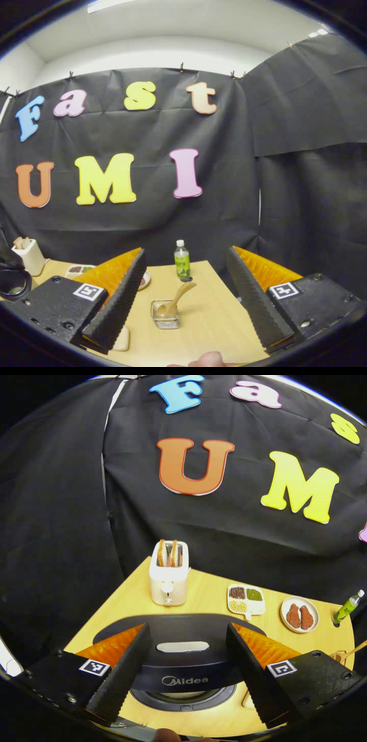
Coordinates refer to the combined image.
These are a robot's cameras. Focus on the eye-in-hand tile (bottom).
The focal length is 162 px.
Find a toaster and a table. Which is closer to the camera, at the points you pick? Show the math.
Toaster: at (169, 578), depth ≈ 45.3 cm
Table: at (210, 594), depth ≈ 62.4 cm
Compare the depths: 45.3 < 62.4
Closer to the camera: toaster
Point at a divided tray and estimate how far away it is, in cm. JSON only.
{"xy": [247, 600], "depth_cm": 60.1}
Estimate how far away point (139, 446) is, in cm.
52.1
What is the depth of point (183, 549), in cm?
58.6
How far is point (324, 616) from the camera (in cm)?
52.8
